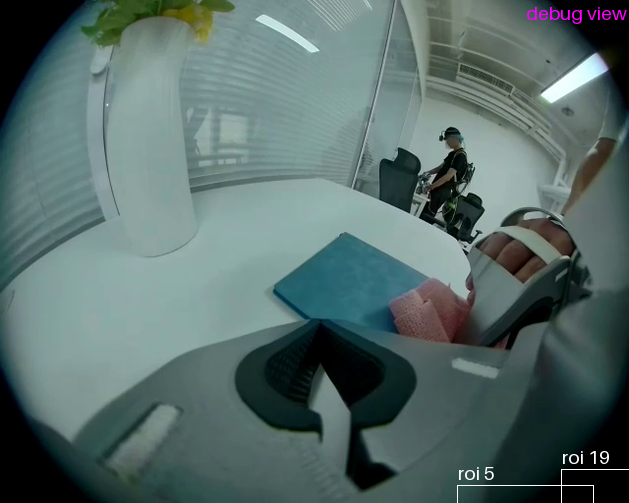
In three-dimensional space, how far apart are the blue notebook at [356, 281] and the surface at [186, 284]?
17.9 cm.
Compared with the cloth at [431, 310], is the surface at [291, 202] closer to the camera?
No.
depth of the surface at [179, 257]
13.9 cm.
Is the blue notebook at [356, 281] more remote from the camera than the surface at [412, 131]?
No.
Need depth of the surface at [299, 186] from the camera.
46.8 cm.
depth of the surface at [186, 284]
11.8 cm.
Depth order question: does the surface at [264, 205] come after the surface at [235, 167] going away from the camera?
No.
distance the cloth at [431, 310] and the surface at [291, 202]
32.0 cm.
